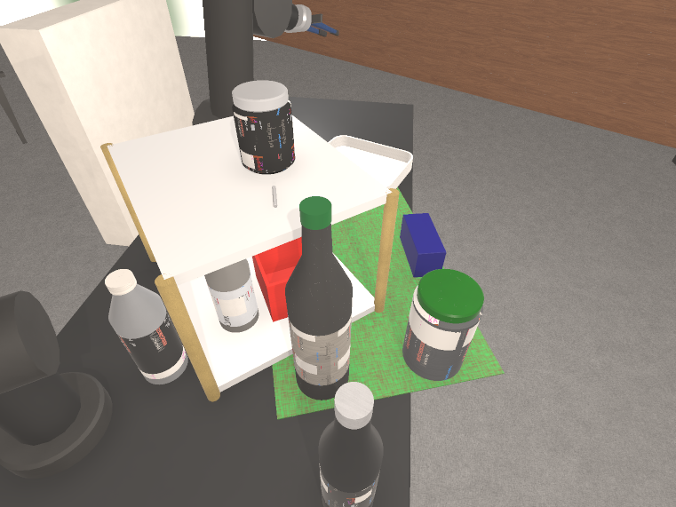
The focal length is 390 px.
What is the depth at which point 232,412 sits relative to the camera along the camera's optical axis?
1.735 ft

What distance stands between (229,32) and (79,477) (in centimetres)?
67.7

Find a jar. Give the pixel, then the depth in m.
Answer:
(264, 126), 0.474 m

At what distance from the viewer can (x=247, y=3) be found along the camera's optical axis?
65.2 centimetres

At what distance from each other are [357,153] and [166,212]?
662 mm

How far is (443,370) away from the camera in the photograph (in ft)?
1.758

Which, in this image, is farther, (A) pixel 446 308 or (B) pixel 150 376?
(B) pixel 150 376

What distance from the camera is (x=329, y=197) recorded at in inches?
19.21

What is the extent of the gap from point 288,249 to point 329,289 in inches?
11.10

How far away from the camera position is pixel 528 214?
220.8 cm

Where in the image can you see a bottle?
(234, 297)

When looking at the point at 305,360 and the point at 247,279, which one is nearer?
the point at 305,360

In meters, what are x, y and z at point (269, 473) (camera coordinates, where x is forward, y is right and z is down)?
(0.474, -0.082, 0.265)

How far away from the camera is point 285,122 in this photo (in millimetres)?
487

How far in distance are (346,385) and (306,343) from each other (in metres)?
0.150

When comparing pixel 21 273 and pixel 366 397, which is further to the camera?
pixel 21 273

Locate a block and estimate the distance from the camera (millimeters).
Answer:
(421, 244), 686 millimeters

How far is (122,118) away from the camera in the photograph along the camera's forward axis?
5.788 ft

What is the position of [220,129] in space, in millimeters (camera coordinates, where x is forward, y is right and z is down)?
(624, -187, -199)

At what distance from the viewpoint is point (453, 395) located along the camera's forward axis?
55.85 inches
